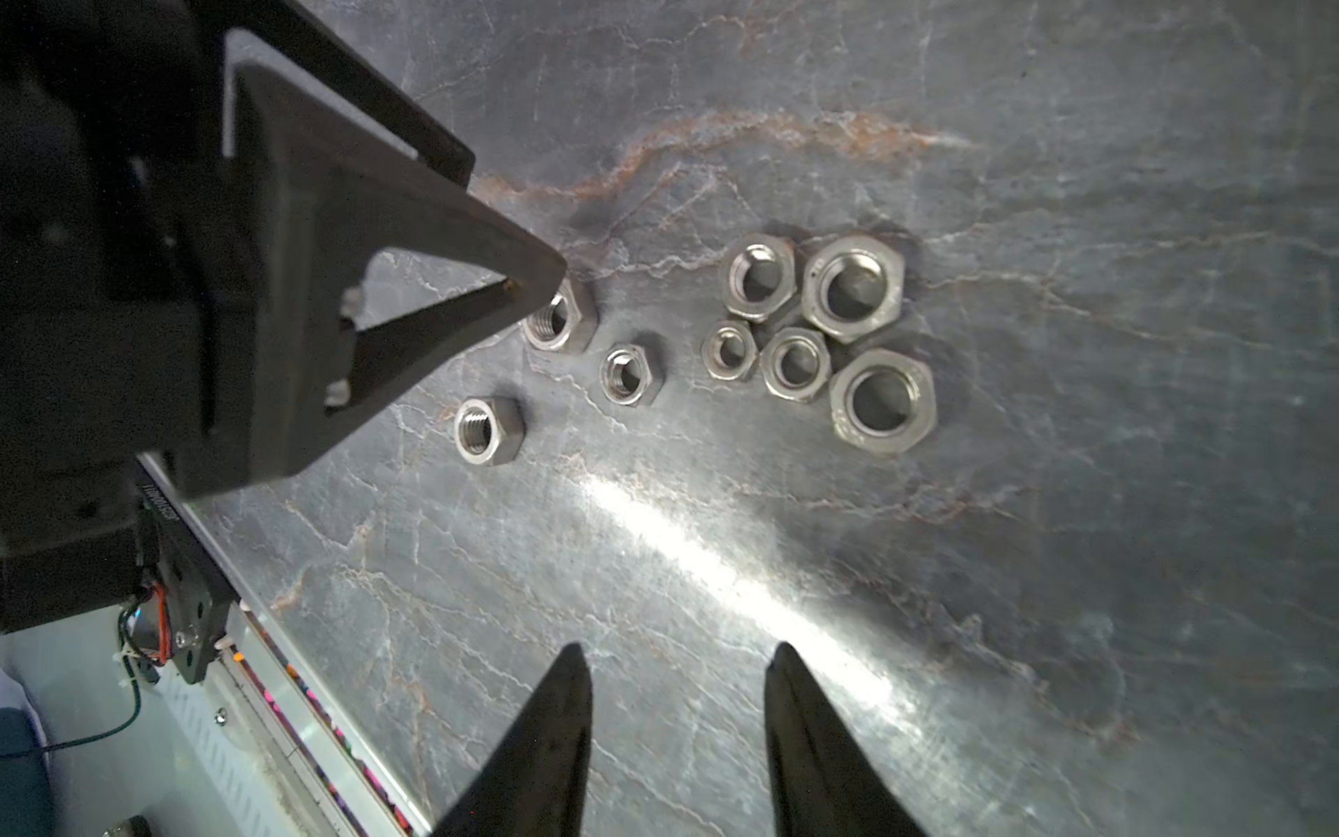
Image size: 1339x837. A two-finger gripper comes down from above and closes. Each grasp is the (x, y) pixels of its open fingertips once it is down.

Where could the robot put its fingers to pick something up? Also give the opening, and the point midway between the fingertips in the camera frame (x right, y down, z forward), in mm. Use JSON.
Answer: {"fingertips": [[782, 392], [996, 412]], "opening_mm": 50, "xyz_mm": [54, -2, 121]}

